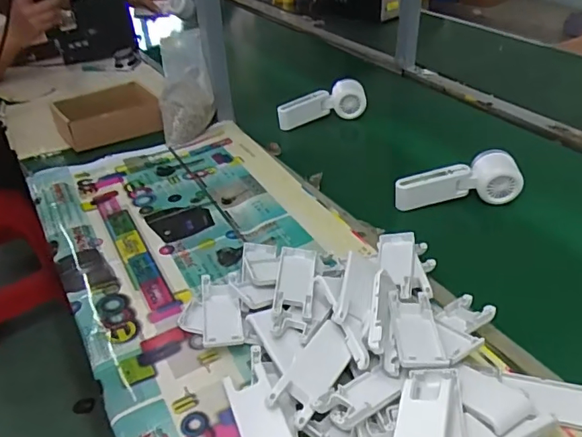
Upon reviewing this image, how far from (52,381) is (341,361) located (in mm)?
1321

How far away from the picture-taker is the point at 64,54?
3.925 ft

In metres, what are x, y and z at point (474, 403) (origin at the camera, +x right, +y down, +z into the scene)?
(0.142, 0.143, 0.400)

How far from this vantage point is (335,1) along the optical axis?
4.555 ft

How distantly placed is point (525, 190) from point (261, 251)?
1.214 feet

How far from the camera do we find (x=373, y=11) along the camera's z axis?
1.32 meters

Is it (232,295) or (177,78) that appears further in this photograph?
(177,78)

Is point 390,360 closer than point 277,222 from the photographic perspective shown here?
Yes

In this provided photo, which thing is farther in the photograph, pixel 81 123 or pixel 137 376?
pixel 81 123

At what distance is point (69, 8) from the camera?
3.914 feet

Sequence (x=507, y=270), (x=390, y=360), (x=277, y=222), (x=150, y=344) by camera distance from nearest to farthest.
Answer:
(x=390, y=360)
(x=150, y=344)
(x=507, y=270)
(x=277, y=222)

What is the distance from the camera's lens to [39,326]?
1.44 m

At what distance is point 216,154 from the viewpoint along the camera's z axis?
0.83 metres

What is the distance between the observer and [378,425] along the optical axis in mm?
410

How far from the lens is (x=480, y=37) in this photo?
121.6 centimetres

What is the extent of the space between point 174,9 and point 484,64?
799mm

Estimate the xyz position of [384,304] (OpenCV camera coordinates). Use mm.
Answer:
(91, 85, 507)

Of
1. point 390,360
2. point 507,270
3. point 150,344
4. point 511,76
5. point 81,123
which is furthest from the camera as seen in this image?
point 511,76

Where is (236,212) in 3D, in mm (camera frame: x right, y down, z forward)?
(-75, -9, 705)

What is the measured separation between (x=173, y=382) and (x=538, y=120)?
726mm

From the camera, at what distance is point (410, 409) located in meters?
0.40

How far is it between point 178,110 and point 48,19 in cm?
48.1

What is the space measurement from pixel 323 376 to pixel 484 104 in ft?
2.27
